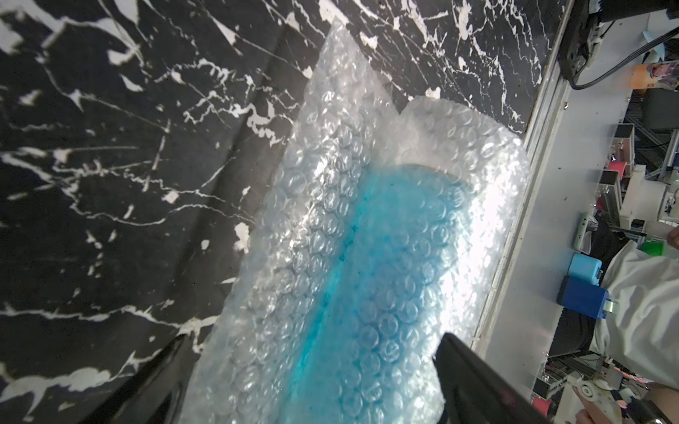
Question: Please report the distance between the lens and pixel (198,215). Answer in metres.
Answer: The camera is 0.107 m from pixel (198,215).

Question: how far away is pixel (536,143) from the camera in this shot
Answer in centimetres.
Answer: The camera is 35.2 cm from pixel (536,143).

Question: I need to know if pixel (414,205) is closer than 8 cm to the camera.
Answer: no

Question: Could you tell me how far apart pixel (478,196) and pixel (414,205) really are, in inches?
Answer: Approximately 1.3 in.

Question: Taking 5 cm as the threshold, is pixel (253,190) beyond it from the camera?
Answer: yes

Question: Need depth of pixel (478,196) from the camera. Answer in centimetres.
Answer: 14.2 cm.

